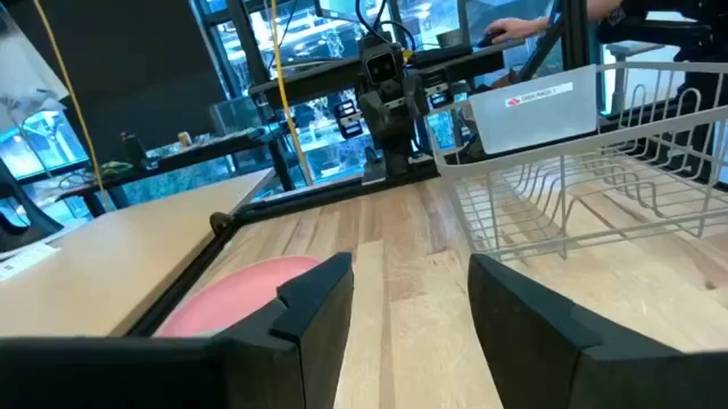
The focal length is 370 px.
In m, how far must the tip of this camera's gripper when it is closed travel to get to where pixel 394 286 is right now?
0.351

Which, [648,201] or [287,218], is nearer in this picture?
[648,201]

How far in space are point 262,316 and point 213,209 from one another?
1.125 m

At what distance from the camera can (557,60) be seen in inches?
28.83

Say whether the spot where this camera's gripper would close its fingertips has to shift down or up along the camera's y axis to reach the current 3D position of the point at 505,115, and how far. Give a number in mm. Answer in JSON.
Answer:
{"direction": "up", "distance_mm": 171}

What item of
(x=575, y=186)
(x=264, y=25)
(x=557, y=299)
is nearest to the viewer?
(x=557, y=299)

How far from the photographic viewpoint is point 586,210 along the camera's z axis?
49.3 centimetres

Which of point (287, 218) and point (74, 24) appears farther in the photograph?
point (74, 24)

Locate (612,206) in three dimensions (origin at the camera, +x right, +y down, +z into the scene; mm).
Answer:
(326, -2, 485)

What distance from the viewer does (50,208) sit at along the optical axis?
2.443 meters

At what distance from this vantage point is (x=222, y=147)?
245.2 centimetres

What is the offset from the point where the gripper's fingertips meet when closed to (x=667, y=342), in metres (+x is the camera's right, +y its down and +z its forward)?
(0.219, 0.084, 0.169)

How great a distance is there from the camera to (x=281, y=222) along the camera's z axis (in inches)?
31.79

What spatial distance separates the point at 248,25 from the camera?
1073 millimetres

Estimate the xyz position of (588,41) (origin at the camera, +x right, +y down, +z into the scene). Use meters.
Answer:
(0.401, -0.302, 0.661)

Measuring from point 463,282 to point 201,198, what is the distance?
45.56 inches

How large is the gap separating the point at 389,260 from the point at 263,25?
943 mm

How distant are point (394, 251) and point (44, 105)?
14.758ft

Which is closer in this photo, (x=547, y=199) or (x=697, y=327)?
(x=697, y=327)

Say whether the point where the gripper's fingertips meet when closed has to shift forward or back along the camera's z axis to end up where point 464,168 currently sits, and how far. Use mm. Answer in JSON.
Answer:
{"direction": "forward", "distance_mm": 220}

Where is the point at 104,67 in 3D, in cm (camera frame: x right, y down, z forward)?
(-209.9, -112.0, 290.3)

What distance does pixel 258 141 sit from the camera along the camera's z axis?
2.453m

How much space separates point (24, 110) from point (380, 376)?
15.601 ft

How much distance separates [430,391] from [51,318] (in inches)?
28.67

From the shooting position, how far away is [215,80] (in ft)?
9.722

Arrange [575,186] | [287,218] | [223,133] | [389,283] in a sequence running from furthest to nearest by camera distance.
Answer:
[223,133] → [287,218] → [575,186] → [389,283]

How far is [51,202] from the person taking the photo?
239.6cm
